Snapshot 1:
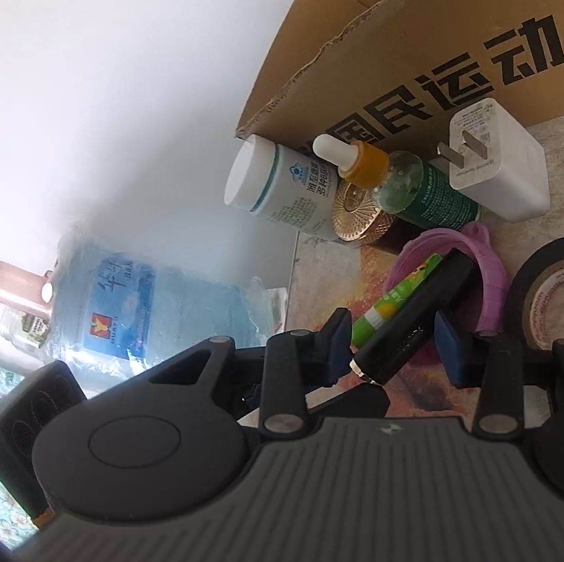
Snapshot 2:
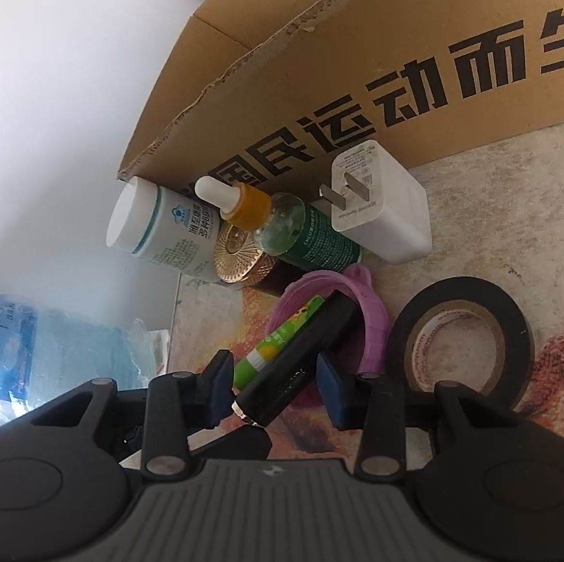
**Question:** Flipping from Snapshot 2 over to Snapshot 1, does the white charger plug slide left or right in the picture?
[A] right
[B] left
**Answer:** A

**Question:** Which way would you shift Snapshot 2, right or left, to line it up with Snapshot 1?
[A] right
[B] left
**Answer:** A

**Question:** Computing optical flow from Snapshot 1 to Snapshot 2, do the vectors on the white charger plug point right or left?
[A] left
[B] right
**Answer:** A

